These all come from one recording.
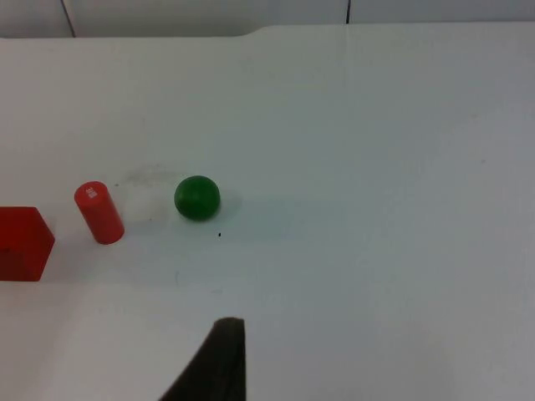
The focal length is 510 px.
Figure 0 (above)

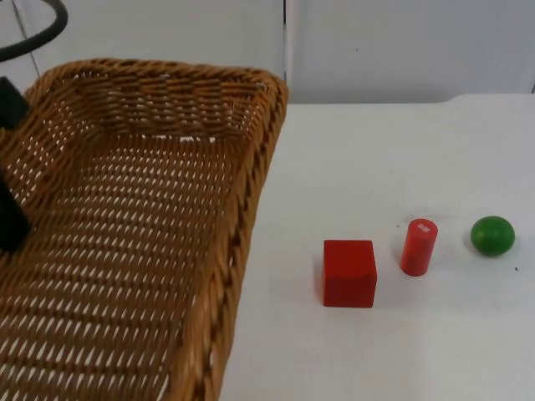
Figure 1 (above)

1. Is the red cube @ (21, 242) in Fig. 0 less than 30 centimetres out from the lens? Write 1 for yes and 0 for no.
0
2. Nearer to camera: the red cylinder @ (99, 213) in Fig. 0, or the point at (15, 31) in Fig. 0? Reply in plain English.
Going with the red cylinder @ (99, 213) in Fig. 0.
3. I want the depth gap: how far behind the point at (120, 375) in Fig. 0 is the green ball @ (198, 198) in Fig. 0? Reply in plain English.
That's about 7.6 centimetres.
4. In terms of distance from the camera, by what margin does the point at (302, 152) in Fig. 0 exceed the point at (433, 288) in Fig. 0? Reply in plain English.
The point at (302, 152) in Fig. 0 sits 11.7 centimetres further back.
